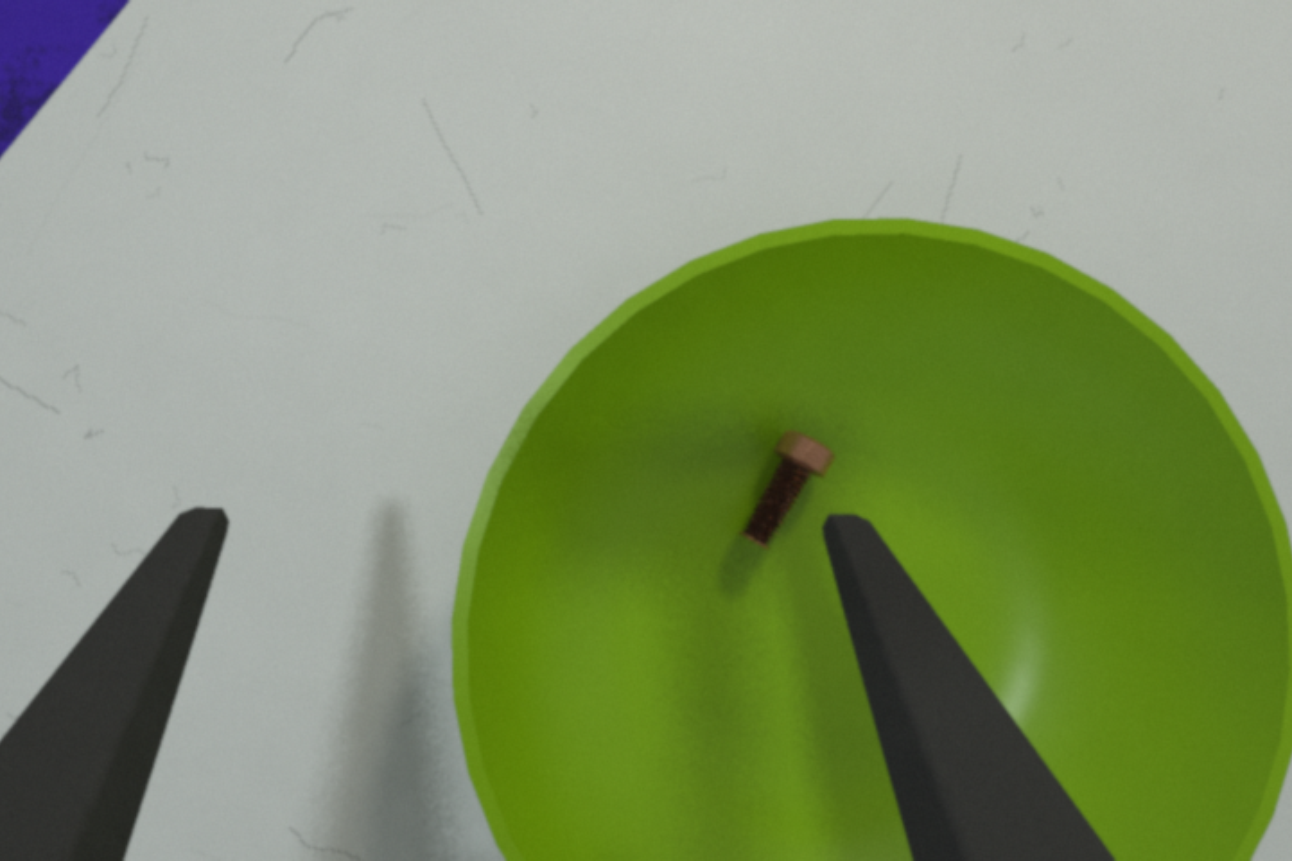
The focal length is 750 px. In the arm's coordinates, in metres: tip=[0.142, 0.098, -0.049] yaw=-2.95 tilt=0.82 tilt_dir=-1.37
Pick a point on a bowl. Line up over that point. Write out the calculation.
Bowl: pixel (975, 481)
Spot straight below the gripper: (533, 495)
Offset right in the picture ≈ 0.102 m
Offset up in the picture ≈ 0.004 m
Picture right, in the arm's axes = (cos(yaw), sin(yaw)) = (cos(-2.95), sin(-2.95)) = (-0.982, -0.190)
Picture up, in the arm's axes = (-sin(yaw), cos(yaw)) = (0.190, -0.982)
Move = offset right × picture right + offset up × picture up = 0.102 × (-0.982, -0.190) + 0.004 × (0.190, -0.982) = (-0.099, -0.023) m
Goal = tip + move = (0.142, 0.098) + (-0.099, -0.023) = (0.043, 0.075) m
Distance to move = √((-0.099)² + (-0.023)²) = 0.102 m
Lined up already (within 0.02 m)? 0.102 ≥ 0.02, so no
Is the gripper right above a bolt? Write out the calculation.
Bolt: pixel (786, 483)
Spot straight below the gripper: (533, 495)
Offset right in the picture ≈ 0.056 m
Offset up in the picture ≈ 0.003 m
Picture right, in the arm's axes = (cos(yaw), sin(yaw)) = (cos(-2.95), sin(-2.95)) = (-0.982, -0.190)
Picture up, in the arm's axes = (-sin(yaw), cos(yaw)) = (0.190, -0.982)
Move = offset right × picture right + offset up × picture up = 0.056 × (-0.982, -0.190) + 0.003 × (0.190, -0.982) = (-0.054, -0.014) m
Goal = tip + move = (0.142, 0.098) + (-0.054, -0.014) = (0.088, 0.084) m
Distance to move = √((-0.054)² + (-0.014)²) = 0.056 m
Lined up (within 0.02 m)? 0.056 ≥ 0.02, so no
